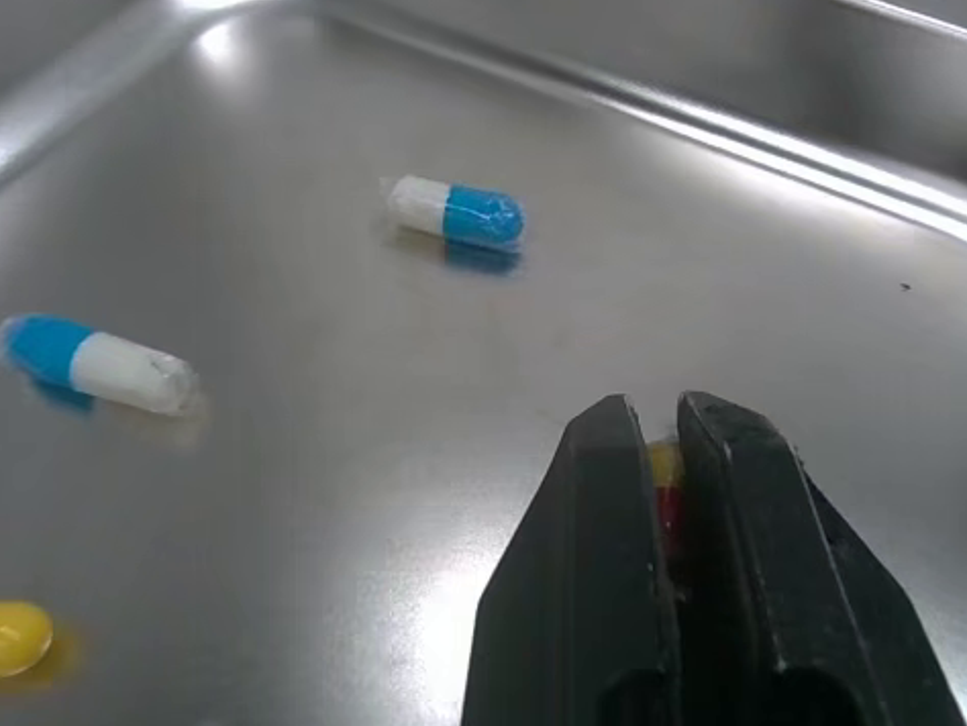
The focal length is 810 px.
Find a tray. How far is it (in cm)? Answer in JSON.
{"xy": [843, 198], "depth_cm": 13.3}
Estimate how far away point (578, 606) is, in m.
0.062
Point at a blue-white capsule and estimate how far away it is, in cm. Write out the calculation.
Position in the image: (480, 219)
Opposite edges: (387, 200), (523, 226)
Span in pixels = sqrt((523 - 387)^2 + (226 - 200)^2) = 138 px
Real span ≈ 2.0 cm
Distance = focal length * real span / span in pixels = 810 * 2.0 / 138 = 11.7 cm
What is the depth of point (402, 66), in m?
0.141
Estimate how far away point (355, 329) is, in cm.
10.9
